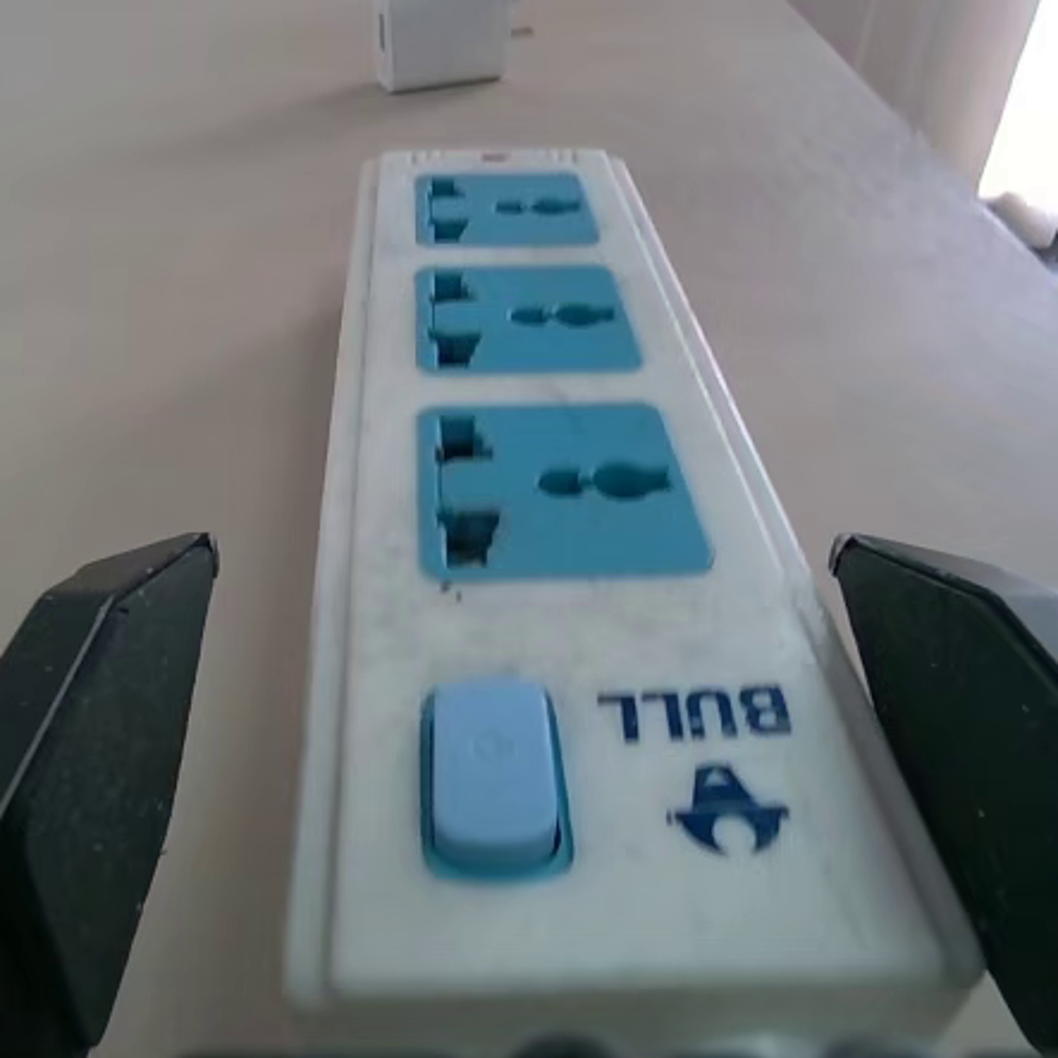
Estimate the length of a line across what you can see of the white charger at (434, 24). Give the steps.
True size ≈ 4.6 cm
Edges: (374, 31), (509, 16)
Size in pixels = √((509 − 374)² + (31 − 16)²) = 136 px
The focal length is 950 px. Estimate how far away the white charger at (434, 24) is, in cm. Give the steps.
Depth = focal length × true size ÷ size in pixels = 950 × 4.6 ÷ 136 = 32.1 cm
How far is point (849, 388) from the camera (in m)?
0.184
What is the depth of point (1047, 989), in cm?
6.7
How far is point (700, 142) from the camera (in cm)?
27.4
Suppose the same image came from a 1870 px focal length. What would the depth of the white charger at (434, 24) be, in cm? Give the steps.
Depth = focal length × true size ÷ size in pixels = 1870 × 4.6 ÷ 136 = 63.2 cm
